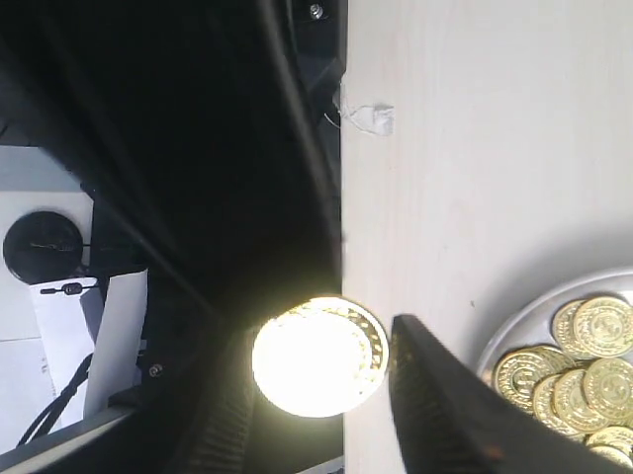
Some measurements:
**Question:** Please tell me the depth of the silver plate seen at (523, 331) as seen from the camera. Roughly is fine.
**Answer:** About 29 cm.

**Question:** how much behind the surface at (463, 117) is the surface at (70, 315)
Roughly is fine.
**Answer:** About 12 cm.

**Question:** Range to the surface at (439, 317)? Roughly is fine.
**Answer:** About 32 cm.

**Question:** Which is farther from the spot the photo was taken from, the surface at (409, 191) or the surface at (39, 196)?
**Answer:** The surface at (39, 196).

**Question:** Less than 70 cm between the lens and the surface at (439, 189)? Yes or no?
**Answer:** Yes.

